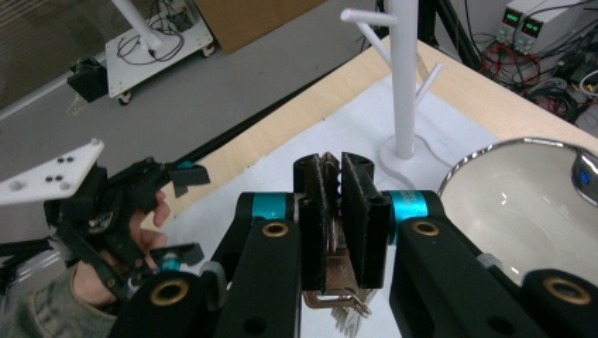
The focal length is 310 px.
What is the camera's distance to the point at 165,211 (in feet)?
1.13

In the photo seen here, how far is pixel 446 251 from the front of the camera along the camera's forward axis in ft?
0.21

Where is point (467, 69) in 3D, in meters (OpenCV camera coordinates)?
(0.242, -0.142, 0.438)

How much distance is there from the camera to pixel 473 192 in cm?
28.5

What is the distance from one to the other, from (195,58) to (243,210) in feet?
6.35

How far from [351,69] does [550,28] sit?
1.07m

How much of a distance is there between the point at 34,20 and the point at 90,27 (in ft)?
0.93

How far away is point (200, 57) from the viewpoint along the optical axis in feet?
5.89

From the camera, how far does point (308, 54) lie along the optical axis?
1.54m

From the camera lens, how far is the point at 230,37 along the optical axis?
1.67 meters

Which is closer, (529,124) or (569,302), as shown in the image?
(569,302)

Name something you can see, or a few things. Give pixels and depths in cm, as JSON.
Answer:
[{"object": "small metal clip", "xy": [339, 299], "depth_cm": 10.3}, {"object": "eggshell bowl", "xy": [522, 204], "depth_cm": 28.3}]

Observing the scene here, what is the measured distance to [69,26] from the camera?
196.6cm

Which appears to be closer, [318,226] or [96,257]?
[318,226]

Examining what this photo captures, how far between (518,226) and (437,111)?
6.68 inches

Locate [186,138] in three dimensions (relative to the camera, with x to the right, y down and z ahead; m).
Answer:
(-0.530, -0.142, 1.451)

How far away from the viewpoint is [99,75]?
1.81m

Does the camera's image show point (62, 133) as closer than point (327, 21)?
No
